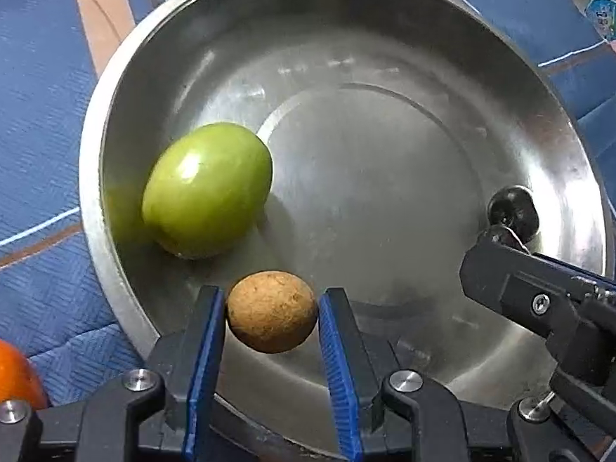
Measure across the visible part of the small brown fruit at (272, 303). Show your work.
Physical size: about 2.4 cm
Edges: (272, 270), (272, 354)
Apparent size = 354 - 270 = 84 px
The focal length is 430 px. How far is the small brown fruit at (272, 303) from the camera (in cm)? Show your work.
Depth = focal length * physical size / apparent size = 430 * 2.4 / 84 = 12.3 cm
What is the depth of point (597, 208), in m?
0.164
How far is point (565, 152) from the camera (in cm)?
18.5
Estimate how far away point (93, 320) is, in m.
0.136
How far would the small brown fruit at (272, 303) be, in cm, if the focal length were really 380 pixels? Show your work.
Depth = focal length * physical size / apparent size = 380 * 2.4 / 84 = 10.9 cm
